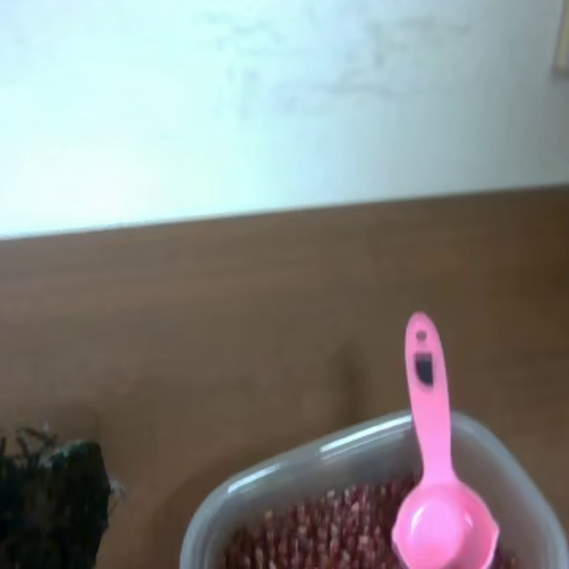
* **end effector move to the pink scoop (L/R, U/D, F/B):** 4.1 cm right; 13.7 cm down; 10.1 cm forward
